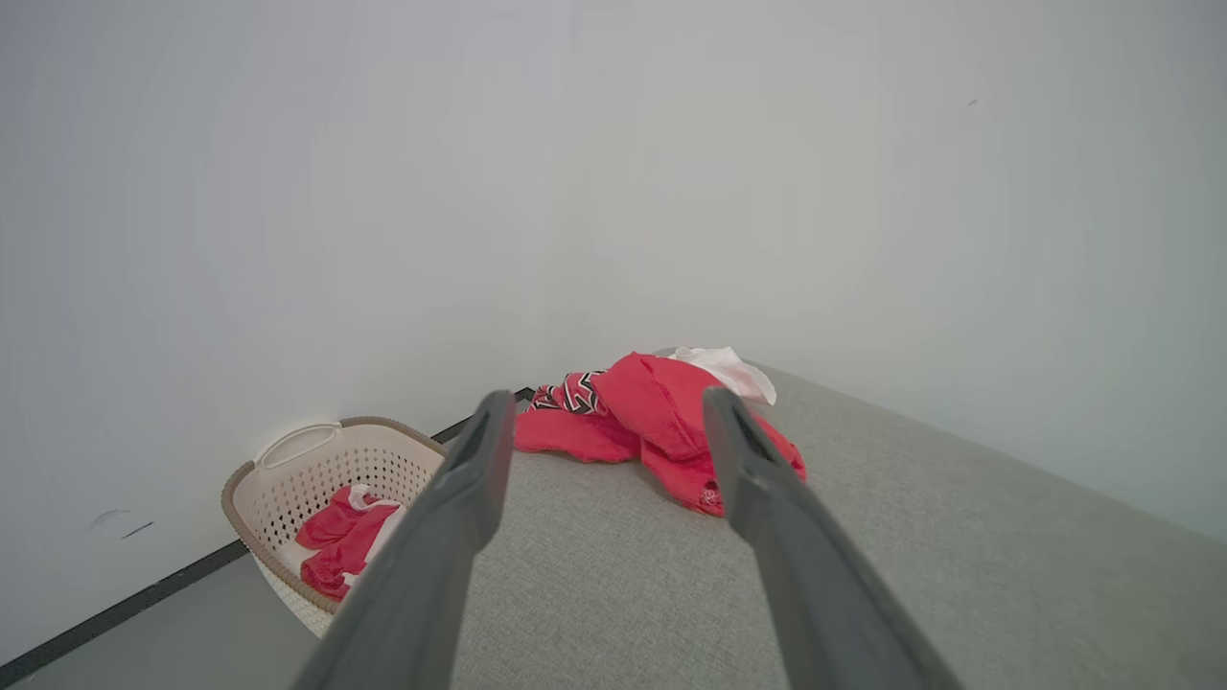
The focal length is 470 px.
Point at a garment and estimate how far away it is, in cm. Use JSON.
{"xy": [619, 415], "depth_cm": 35.9}
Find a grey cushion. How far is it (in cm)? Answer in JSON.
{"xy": [1058, 587], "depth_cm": 28.2}
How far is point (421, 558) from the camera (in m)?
0.064
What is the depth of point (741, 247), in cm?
69.7
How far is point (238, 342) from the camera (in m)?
0.574
